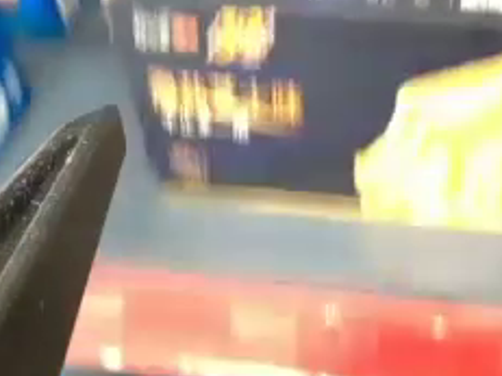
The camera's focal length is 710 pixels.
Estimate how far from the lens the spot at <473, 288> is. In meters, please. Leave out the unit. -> 0.262
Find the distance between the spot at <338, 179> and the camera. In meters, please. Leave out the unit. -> 0.277
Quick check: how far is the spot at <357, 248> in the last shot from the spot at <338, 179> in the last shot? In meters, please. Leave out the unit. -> 0.029
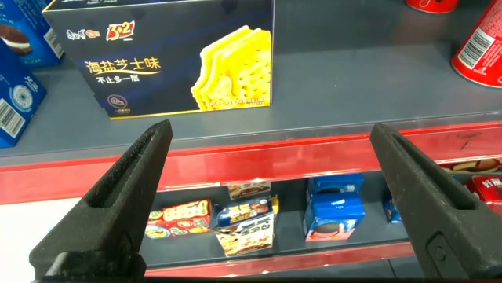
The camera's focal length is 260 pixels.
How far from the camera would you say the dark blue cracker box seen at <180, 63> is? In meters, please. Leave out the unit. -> 0.207
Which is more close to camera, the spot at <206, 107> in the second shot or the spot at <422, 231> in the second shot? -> spot at <422, 231> in the second shot
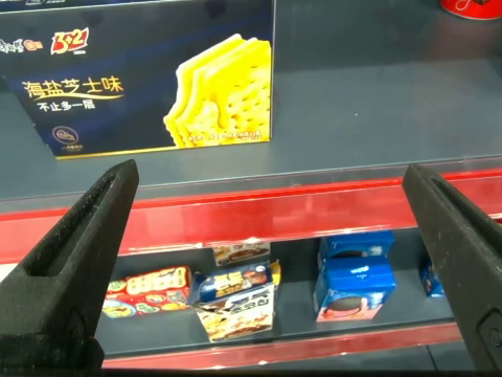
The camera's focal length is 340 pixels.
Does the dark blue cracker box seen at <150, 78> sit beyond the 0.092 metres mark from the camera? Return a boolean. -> true
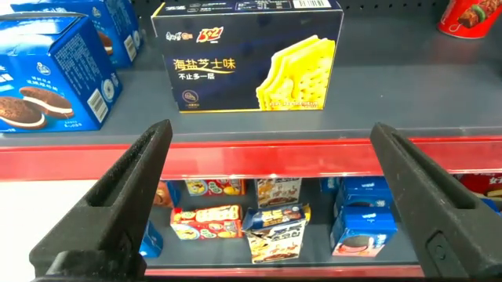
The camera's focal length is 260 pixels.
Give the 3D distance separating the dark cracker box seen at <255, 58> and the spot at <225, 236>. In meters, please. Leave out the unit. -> 0.446
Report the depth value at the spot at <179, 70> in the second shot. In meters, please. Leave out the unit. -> 0.211
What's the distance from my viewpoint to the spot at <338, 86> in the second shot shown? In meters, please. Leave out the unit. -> 0.269
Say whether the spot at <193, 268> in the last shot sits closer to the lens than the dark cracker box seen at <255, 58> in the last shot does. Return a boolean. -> false
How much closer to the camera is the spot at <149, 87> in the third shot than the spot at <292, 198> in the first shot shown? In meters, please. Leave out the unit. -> 0.084
